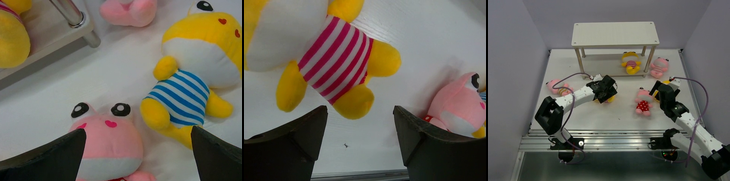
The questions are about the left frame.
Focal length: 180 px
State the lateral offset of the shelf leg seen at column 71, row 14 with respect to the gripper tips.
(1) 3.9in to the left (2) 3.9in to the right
1
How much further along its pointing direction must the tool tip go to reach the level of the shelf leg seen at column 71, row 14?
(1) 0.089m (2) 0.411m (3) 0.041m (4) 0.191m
4
